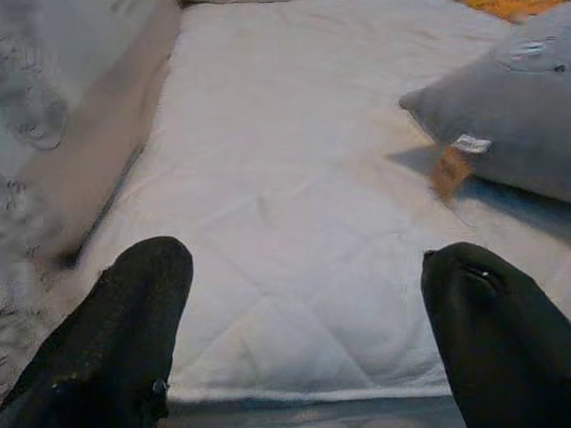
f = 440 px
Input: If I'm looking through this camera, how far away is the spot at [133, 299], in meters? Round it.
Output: 0.07 m.
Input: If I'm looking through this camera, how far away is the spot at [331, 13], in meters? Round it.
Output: 1.01 m.
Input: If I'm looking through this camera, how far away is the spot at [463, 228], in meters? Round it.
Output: 0.40 m.
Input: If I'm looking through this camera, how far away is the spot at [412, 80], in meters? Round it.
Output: 0.70 m.
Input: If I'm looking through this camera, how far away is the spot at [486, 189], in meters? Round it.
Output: 0.44 m.
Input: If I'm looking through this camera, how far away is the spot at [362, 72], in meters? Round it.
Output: 0.73 m.
